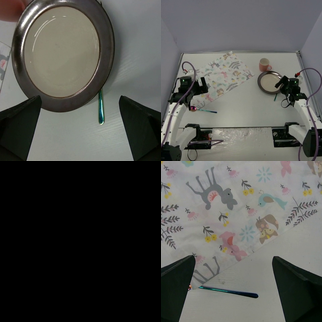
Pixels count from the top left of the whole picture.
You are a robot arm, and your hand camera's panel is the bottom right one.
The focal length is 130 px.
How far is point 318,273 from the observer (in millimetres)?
357

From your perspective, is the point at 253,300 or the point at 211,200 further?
the point at 253,300

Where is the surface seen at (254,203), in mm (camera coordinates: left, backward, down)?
(-30, -314, -90)

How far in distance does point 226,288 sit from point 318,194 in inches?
13.39

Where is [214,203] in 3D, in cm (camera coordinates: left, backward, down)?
(6.2, -29.4, -8.6)

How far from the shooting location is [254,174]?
0.312 metres

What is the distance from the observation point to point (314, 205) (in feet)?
1.148

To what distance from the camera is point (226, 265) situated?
0.304m

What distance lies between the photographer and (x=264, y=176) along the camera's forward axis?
0.317 meters

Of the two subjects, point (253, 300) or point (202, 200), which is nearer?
point (202, 200)

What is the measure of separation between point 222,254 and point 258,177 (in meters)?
0.202

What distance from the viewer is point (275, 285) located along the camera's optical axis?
331 mm

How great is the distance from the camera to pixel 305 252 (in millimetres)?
348

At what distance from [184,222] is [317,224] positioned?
337 millimetres

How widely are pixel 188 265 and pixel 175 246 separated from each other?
0.569ft

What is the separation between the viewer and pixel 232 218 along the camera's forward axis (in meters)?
0.304
